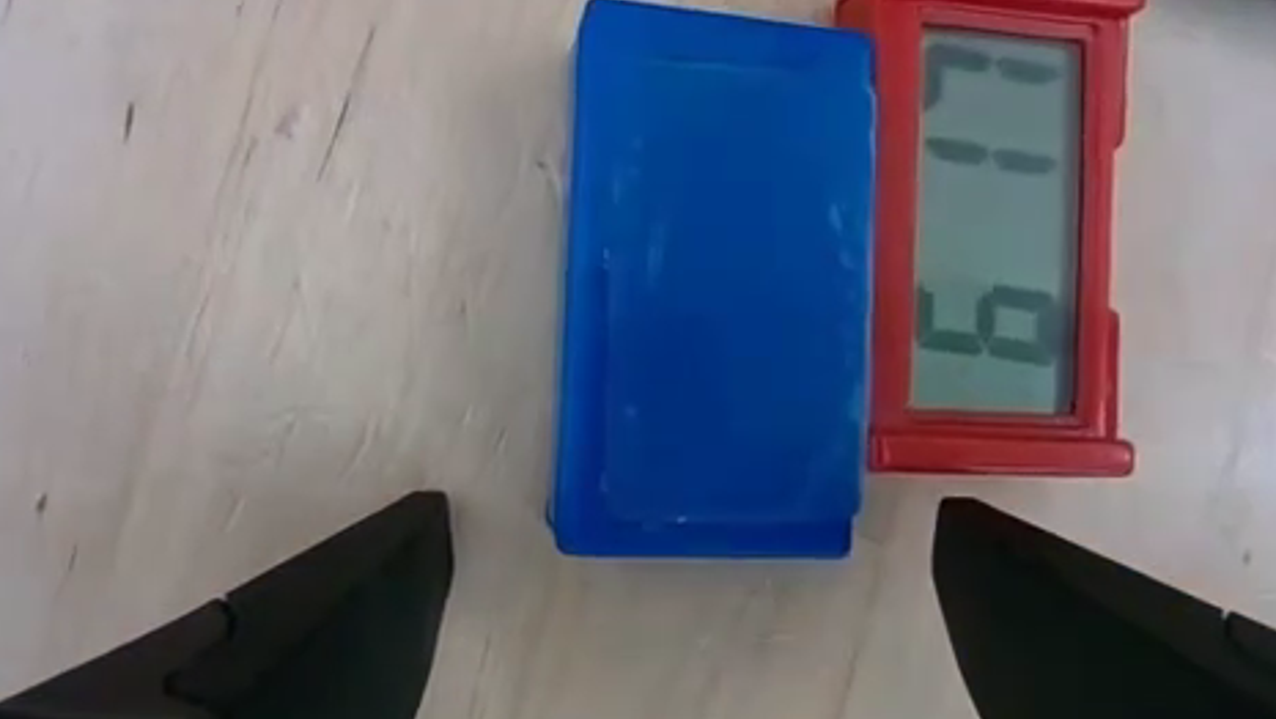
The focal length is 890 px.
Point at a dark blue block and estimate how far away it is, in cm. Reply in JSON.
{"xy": [714, 358], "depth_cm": 9.6}
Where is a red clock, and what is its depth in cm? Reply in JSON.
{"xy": [994, 28], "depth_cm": 10.6}
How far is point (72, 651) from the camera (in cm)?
10.1
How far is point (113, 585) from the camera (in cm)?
10.2
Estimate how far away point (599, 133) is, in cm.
9.4
